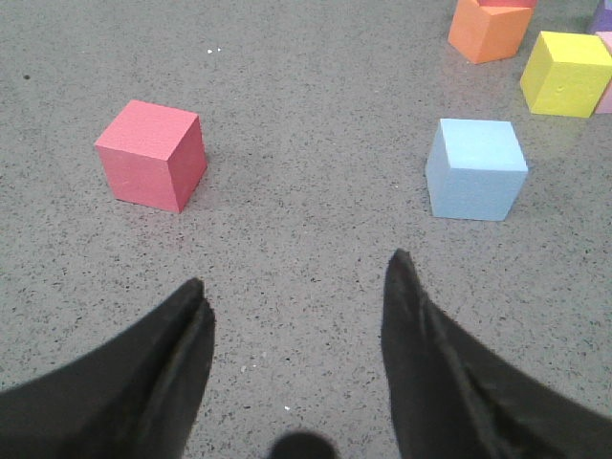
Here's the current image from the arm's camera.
> Estimate the camera's range to the pink-red cube at [149, 148]. (Unit: cm)
35.7 centimetres
> Tell me how wide the pink-red cube at [149, 148] is. (Unit: cm)
9.3 centimetres
